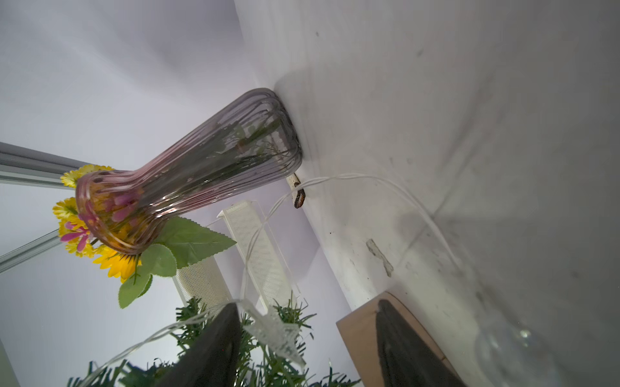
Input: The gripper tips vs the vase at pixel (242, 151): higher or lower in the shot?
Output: lower
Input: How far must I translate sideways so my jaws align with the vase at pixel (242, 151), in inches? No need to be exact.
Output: 3 to the left
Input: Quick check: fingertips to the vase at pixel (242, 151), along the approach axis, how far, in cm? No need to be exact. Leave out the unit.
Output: 16
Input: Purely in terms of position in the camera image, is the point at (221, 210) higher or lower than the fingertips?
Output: higher
